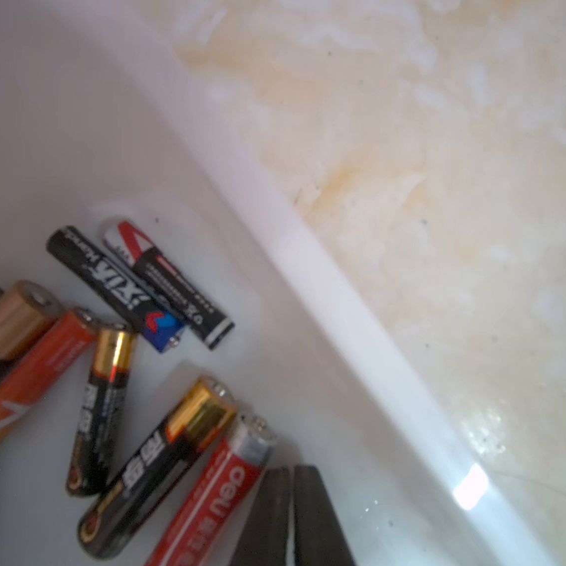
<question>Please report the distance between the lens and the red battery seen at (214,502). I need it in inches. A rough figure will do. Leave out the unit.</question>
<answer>3</answer>
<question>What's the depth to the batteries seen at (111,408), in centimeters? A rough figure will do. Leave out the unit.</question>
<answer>9</answer>
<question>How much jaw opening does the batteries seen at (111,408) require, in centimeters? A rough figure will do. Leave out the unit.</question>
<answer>1</answer>
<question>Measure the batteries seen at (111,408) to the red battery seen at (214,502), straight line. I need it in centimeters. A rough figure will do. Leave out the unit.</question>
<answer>4</answer>
